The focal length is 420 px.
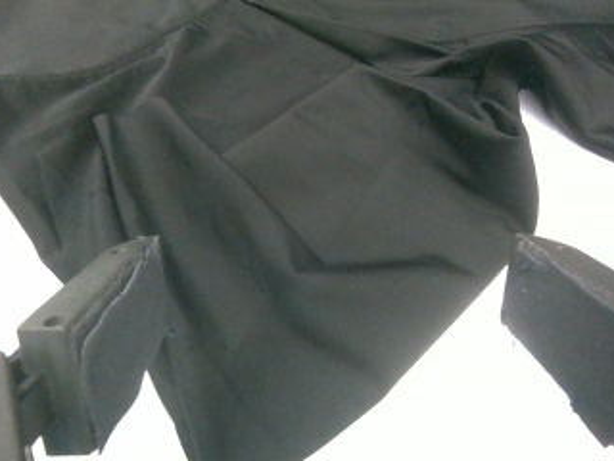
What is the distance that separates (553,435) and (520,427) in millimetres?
12

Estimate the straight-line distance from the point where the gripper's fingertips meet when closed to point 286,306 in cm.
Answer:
5.6

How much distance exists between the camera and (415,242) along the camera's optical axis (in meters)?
0.183

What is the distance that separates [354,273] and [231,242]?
5.3cm

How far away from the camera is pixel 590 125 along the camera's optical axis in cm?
23.3

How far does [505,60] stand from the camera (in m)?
0.245

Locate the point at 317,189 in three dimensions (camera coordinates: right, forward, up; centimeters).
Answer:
(0.5, 19.2, 1.9)

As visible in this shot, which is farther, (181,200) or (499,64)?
(499,64)

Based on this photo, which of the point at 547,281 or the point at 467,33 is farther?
the point at 467,33

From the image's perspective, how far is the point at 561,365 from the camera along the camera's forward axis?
3.00 inches

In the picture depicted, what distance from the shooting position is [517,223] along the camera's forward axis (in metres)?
0.195

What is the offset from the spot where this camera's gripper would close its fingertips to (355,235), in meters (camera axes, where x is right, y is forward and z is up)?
(0.015, 0.067, 0.005)

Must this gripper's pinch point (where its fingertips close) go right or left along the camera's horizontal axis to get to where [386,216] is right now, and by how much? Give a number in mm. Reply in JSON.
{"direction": "right", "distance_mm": 30}

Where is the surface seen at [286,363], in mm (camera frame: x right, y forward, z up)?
(-7, 151, -49)

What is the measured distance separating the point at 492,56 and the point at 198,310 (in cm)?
21.6

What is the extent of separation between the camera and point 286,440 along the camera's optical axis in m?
0.143

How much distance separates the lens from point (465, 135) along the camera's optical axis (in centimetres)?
20.7

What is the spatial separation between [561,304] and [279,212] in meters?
0.124

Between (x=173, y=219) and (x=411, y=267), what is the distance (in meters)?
0.103

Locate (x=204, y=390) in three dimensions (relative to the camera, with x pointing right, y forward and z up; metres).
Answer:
(-0.037, 0.147, -0.057)

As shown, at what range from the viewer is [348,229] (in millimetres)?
182

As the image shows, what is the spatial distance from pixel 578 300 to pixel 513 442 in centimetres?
10.4

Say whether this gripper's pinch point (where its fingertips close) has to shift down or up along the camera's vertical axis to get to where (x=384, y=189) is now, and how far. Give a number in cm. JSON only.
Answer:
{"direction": "up", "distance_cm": 2.7}

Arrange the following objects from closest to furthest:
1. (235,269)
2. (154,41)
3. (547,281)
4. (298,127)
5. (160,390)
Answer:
(547,281) → (160,390) → (235,269) → (298,127) → (154,41)

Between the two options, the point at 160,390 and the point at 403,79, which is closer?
the point at 160,390

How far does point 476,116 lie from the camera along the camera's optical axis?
22.1cm

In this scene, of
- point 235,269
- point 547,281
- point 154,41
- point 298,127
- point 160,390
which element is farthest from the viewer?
point 154,41
